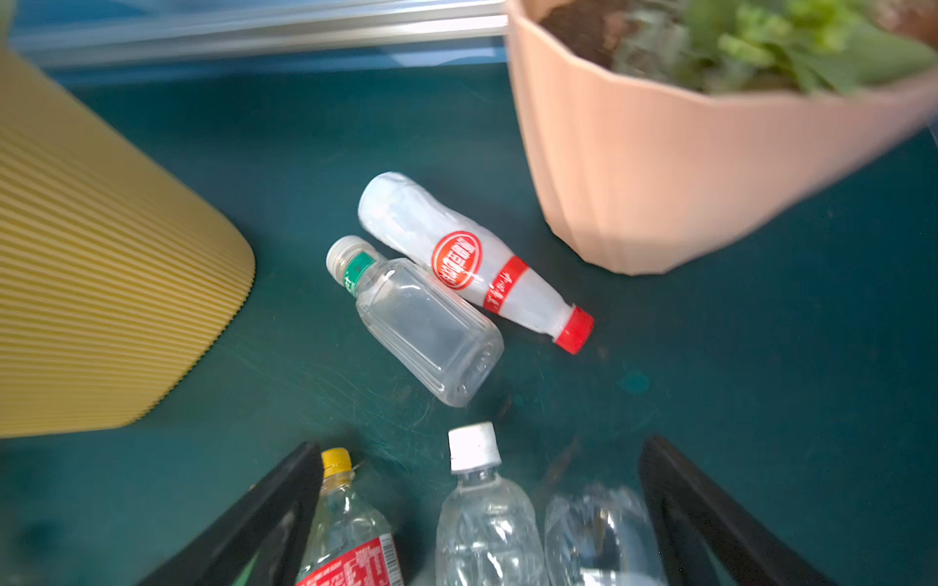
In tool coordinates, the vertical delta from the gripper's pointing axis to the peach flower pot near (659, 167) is 0.061 m up.
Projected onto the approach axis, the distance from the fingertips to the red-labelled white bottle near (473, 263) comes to 0.156 m.
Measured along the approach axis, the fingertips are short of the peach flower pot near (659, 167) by 0.075 m.
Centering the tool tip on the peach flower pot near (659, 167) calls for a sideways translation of 0.079 m to the right.
